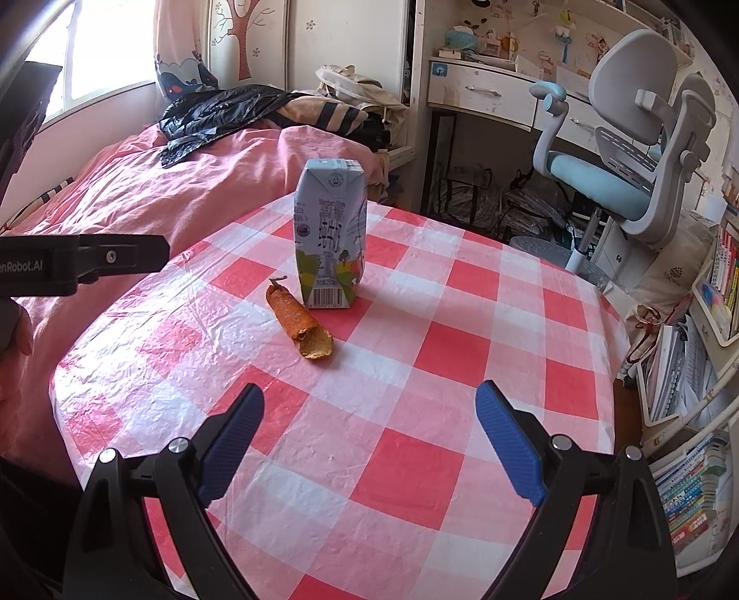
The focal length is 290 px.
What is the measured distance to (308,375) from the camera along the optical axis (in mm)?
207

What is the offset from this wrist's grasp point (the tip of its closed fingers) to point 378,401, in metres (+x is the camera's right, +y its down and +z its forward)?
(0.005, 0.028, 0.064)

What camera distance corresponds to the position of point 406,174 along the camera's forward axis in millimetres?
1054

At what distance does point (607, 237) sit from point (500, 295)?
3.361 feet

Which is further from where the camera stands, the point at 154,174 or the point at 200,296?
the point at 154,174

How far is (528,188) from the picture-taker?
1.205m

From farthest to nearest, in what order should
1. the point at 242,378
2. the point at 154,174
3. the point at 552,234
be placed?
the point at 552,234, the point at 154,174, the point at 242,378

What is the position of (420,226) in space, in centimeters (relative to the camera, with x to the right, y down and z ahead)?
(7.1, -11.7, 38.1)

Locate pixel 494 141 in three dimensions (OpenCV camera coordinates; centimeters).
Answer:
(69.3, -92.8, 126.0)

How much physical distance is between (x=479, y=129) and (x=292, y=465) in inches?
66.56

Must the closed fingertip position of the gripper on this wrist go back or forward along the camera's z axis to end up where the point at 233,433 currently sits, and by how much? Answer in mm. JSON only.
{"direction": "back", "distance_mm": 49}

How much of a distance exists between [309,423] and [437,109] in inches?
51.43

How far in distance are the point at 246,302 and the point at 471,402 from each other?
0.219m

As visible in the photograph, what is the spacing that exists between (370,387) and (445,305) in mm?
116

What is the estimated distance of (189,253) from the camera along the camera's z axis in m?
0.309

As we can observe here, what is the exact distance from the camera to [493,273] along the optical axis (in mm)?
311

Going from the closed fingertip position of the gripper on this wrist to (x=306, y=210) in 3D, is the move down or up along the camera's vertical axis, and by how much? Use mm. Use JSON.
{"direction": "up", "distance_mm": 111}

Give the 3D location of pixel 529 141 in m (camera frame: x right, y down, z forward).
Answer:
(0.868, -0.916, 1.159)

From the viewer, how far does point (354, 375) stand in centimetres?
20.9

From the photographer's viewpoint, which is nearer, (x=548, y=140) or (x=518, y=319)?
(x=518, y=319)

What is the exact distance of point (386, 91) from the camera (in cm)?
87.8

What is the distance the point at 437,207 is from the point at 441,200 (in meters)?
0.045

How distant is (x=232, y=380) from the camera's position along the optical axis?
0.197m

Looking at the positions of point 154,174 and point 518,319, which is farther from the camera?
point 154,174

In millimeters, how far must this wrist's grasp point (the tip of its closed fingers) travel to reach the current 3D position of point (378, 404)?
70

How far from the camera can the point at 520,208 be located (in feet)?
3.827

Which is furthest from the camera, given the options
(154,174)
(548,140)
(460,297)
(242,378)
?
(548,140)
